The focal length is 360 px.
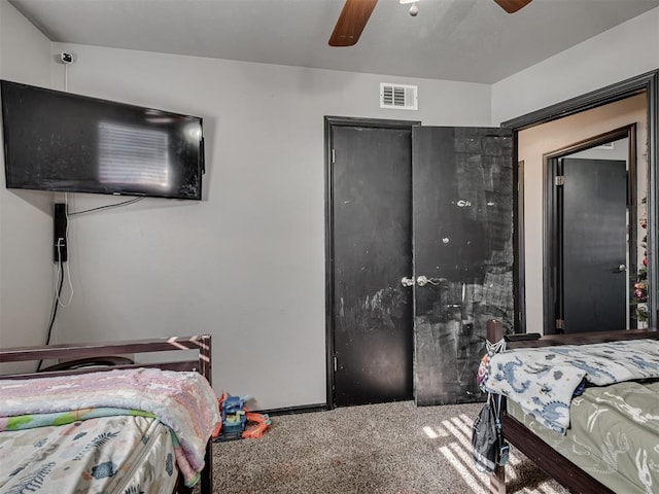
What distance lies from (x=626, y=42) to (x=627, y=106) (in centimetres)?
100

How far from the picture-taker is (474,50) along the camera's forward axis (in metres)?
2.35

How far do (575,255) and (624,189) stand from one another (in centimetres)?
87

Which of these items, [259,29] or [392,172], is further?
[392,172]

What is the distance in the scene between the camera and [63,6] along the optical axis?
1856mm

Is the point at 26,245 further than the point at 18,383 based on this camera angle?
Yes

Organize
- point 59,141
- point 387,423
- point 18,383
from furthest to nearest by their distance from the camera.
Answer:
point 387,423 > point 59,141 > point 18,383

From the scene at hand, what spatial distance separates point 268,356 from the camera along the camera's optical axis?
252 cm

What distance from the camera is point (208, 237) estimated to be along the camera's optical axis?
2.43 metres

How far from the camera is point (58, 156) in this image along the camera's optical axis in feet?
6.23

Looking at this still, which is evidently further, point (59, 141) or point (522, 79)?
point (522, 79)

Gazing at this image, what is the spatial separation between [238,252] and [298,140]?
907mm

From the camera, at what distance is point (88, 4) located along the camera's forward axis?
184cm

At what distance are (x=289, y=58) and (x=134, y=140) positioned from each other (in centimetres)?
114

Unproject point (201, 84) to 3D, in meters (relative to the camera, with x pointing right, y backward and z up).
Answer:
(-0.87, -2.41, 1.09)

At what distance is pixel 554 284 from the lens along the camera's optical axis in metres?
3.41

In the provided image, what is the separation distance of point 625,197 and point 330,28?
332 centimetres

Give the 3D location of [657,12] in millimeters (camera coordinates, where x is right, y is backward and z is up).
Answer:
(1729, -1879, 1235)

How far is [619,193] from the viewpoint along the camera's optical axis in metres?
3.50

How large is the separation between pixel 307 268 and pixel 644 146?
2687 millimetres

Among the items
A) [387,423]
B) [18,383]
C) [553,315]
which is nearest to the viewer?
[18,383]

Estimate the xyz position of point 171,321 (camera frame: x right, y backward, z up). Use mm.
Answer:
(-1050, -2367, -496)

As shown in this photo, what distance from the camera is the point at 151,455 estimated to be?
3.00 ft
